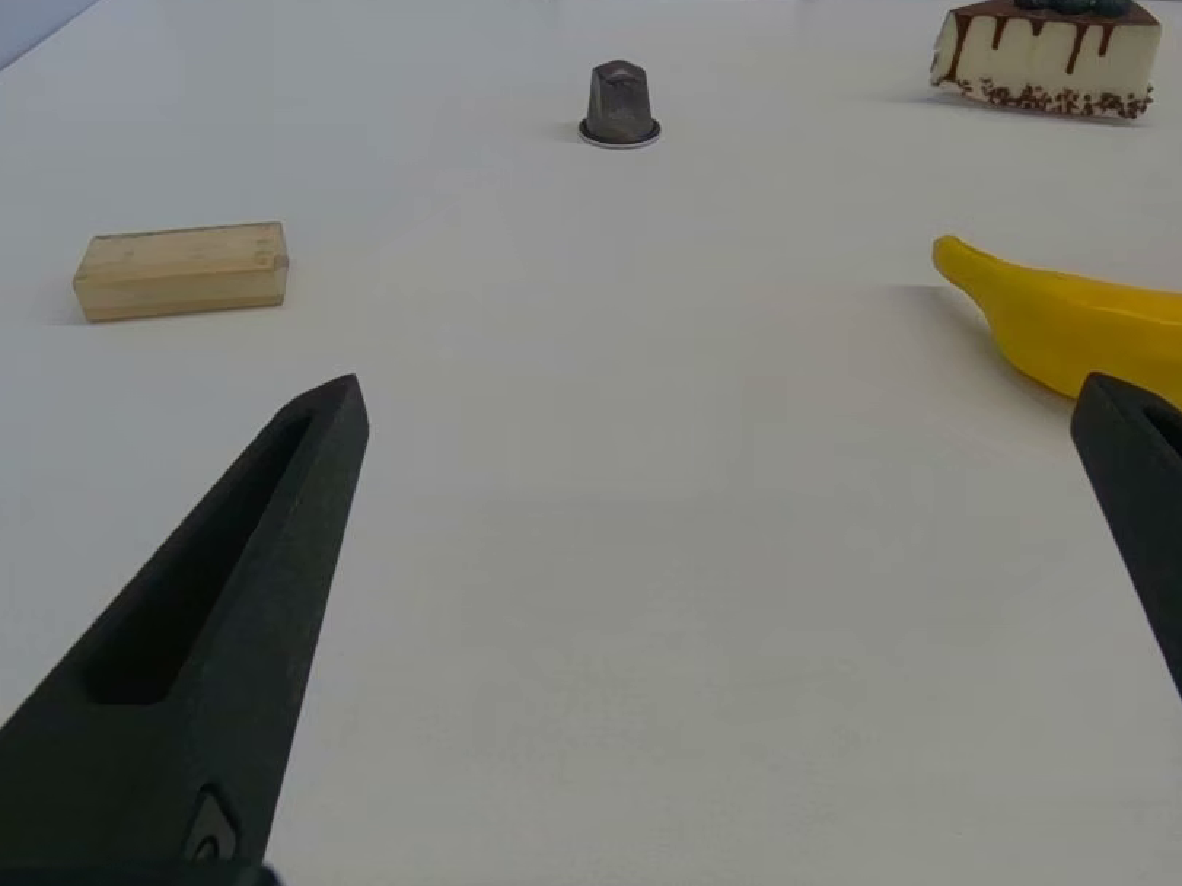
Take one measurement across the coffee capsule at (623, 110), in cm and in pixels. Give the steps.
True size ≈ 3.4 cm
Endpoints: (615, 147), (634, 64)
Apparent size = √((634 - 615)² + (147 - 64)²) = 85 px
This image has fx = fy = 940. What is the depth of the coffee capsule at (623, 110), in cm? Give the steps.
Depth = focal length × true size / apparent size = 940 × 3.4 / 85 = 37.6 cm
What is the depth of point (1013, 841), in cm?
17.8
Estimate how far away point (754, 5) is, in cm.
54.2
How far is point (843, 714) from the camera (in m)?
0.197
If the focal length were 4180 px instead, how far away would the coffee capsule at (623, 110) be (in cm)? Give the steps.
Depth = focal length × true size / apparent size = 4180 × 3.4 / 85 = 167.2 cm
